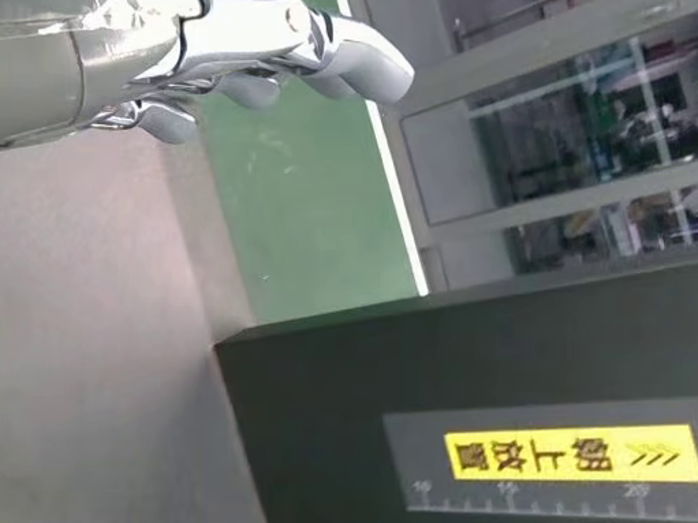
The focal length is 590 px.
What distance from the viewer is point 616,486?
24.8 centimetres

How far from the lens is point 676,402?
0.764 ft

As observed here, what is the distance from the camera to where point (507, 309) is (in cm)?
25.3

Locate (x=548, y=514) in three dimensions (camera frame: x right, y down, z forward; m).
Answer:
(0.081, 0.105, 0.261)

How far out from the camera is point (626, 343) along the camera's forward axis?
0.236m

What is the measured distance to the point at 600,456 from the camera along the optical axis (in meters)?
0.248

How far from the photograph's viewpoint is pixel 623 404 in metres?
0.241

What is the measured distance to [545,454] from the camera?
0.844 feet

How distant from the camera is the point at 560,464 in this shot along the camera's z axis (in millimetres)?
256

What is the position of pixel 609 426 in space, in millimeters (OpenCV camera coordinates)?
(99, 63, 245)

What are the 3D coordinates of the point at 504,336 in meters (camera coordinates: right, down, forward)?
(0.063, 0.031, 0.255)

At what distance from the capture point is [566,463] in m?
0.254
